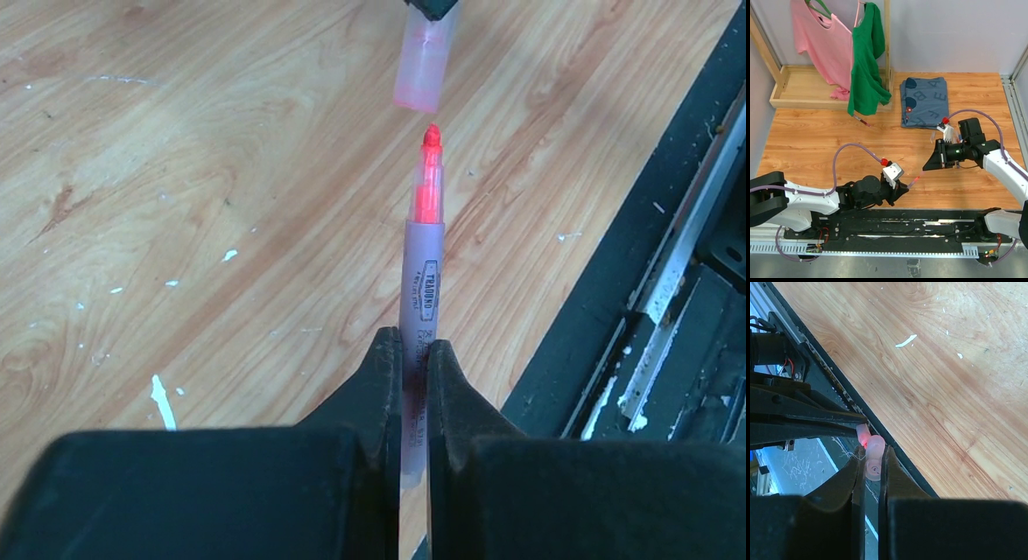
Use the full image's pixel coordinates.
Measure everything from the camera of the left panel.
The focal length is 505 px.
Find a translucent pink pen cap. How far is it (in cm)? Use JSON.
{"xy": [423, 69], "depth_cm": 13.0}
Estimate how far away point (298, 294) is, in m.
0.221
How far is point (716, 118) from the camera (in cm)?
35.3
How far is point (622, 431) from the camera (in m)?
0.237
